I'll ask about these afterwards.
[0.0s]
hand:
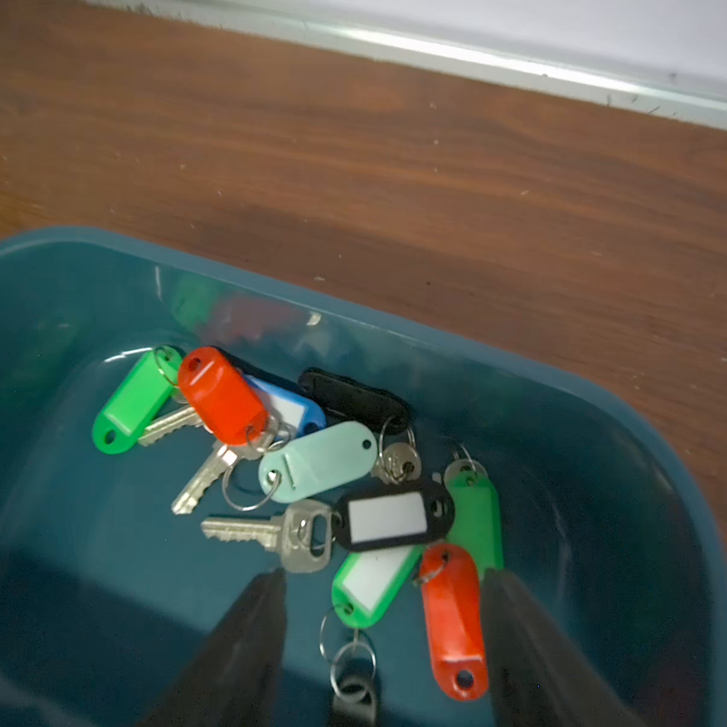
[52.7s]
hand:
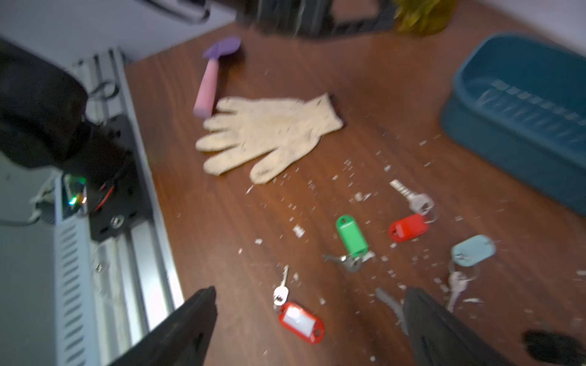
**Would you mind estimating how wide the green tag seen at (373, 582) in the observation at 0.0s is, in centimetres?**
2.3 cm

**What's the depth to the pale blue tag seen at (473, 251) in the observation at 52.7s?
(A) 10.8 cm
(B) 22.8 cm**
B

